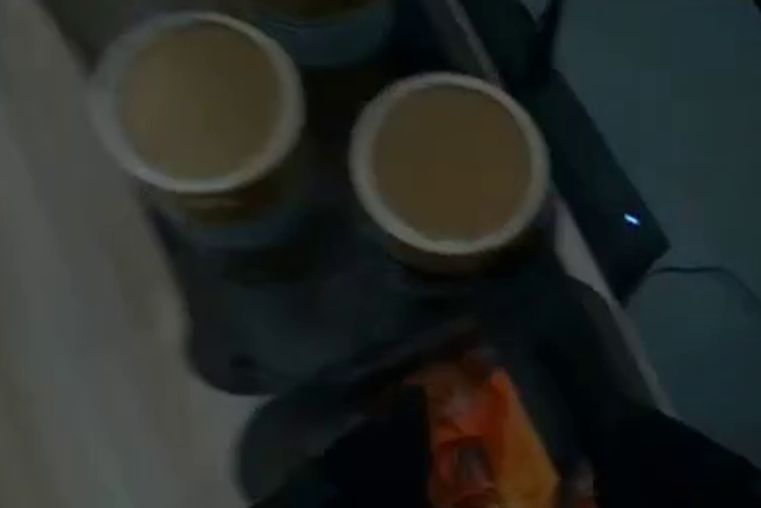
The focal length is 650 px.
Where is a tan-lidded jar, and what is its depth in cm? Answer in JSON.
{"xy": [447, 149], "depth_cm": 19.7}
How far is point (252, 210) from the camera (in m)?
0.204
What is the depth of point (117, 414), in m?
0.278
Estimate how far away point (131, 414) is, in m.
0.278
